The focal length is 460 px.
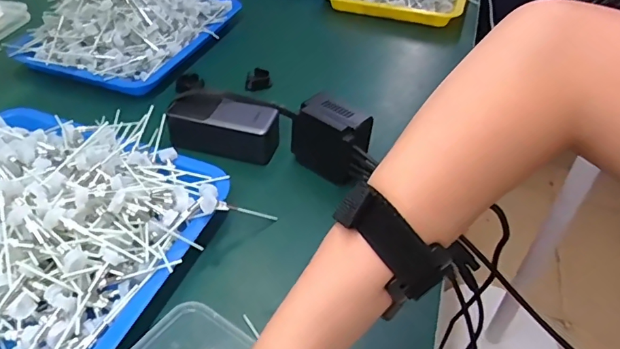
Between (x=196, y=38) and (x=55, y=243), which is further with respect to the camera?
(x=196, y=38)

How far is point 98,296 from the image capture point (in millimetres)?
372

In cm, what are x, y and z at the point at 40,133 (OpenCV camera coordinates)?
(-29.6, -4.6, 48.2)

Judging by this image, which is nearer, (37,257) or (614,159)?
(614,159)

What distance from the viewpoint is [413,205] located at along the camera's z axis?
0.219 metres

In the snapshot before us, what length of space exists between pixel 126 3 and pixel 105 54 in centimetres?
9.1

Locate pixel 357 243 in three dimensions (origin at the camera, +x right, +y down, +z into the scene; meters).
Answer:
(0.023, 0.033, 0.224)

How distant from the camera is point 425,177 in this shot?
216 mm

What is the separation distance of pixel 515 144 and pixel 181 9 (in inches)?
26.56

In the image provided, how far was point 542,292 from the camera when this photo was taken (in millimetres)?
1136

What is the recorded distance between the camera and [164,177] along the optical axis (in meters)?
0.466

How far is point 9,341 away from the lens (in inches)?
13.53

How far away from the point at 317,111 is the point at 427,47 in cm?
47.2

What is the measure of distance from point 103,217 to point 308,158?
235 mm

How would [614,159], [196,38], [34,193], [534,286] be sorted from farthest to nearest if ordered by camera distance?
[534,286], [196,38], [34,193], [614,159]

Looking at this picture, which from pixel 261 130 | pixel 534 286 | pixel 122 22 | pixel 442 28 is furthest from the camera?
pixel 534 286

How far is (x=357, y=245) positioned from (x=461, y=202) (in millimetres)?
52

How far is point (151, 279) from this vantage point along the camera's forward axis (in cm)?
38.5

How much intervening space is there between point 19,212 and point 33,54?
1.342 feet

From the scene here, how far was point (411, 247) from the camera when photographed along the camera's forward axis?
222 millimetres

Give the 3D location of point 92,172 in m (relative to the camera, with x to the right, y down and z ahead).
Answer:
(-0.206, -0.002, 0.421)

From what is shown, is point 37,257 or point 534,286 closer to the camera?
point 37,257

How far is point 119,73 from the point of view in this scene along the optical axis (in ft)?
2.085
